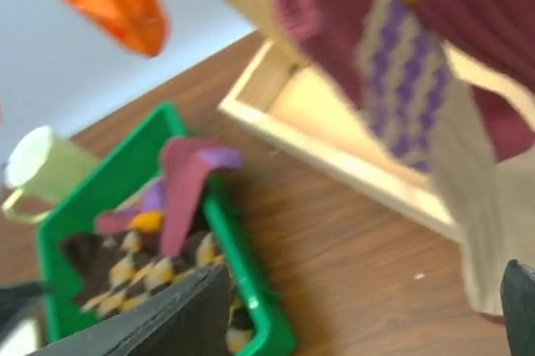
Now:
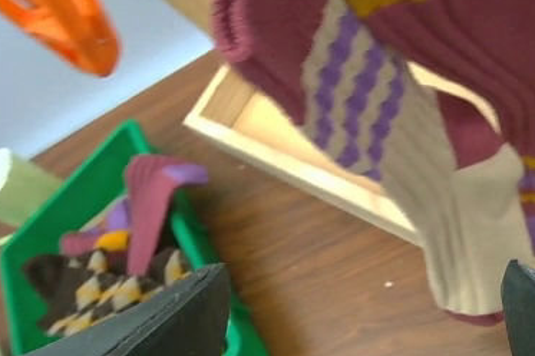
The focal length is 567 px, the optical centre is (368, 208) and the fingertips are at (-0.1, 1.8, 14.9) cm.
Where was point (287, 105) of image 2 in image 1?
[347, 88]
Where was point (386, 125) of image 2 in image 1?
[433, 115]
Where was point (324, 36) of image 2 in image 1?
[376, 20]
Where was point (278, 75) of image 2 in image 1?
[339, 56]
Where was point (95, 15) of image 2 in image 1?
out of view
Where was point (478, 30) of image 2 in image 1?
[528, 20]
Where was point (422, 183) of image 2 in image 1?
[465, 176]
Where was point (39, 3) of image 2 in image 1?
out of view
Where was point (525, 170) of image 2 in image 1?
out of view
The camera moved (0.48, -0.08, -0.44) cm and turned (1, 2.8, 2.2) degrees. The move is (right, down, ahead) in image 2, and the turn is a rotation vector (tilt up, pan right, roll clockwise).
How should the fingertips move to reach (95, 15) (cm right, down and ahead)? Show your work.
Same point in image 1: out of view, so can't triangulate
Depth by eye ≈ 14.5 cm
Right of the camera = (x − centre x) × depth ÷ focal length = (95 − 368) × 14.5 ÷ 567 = -7.0 cm
Down from the camera = (y − centre y) × depth ÷ focal length = (15 − 208) × 14.5 ÷ 567 = -4.9 cm
From the fingertips = (right, down, depth) − fingertips = (-7.0, -4.9, 14.5) − (-0.1, 1.8, 14.9) = (-6.9, -6.7, -0.4) cm
Between the fingers? no
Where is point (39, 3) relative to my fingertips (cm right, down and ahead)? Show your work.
Same point in image 1: out of view, so can't triangulate
Depth by eye ≈ 13.3 cm
Right of the camera = (x − centre x) × depth ÷ focal length = (39 − 368) × 13.3 ÷ 567 = -7.7 cm
Down from the camera = (y − centre y) × depth ÷ focal length = (3 − 208) × 13.3 ÷ 567 = -4.8 cm
From the fingertips = (right, down, depth) − fingertips = (-7.7, -4.8, 13.3) − (-0.1, 1.8, 14.9) = (-7.6, -6.6, -1.6) cm
Between the fingers? no
